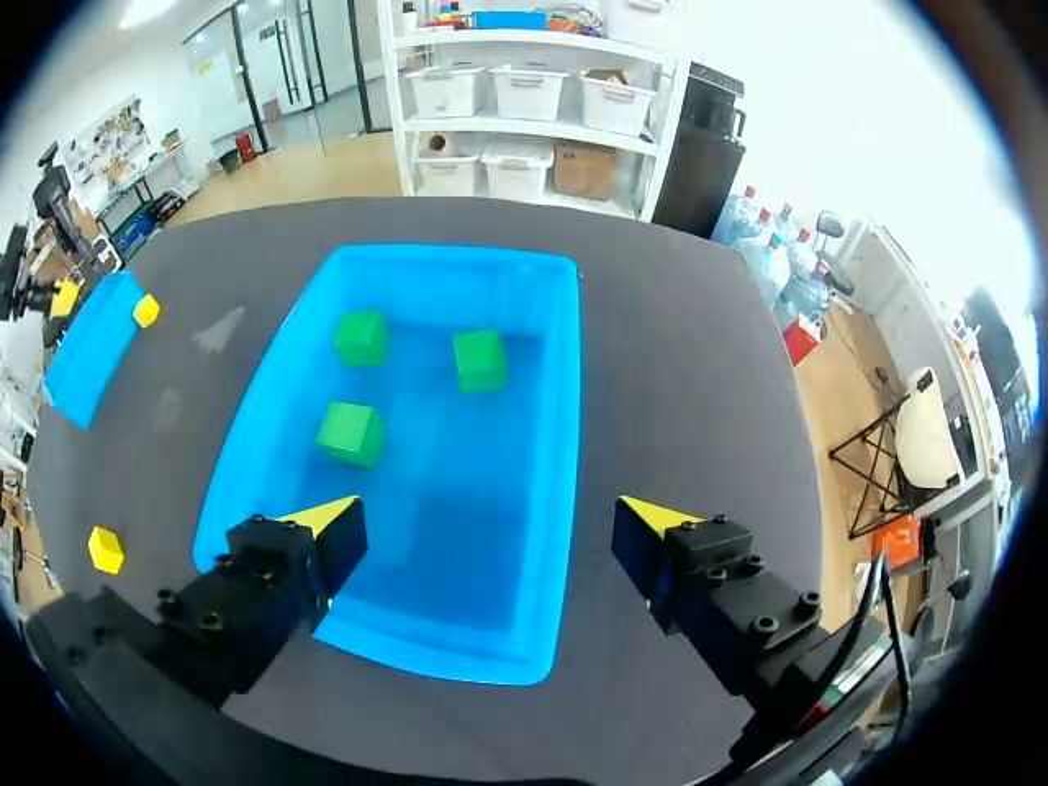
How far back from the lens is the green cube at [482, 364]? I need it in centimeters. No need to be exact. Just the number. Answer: 21
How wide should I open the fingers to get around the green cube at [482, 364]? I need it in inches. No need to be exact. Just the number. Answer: 1
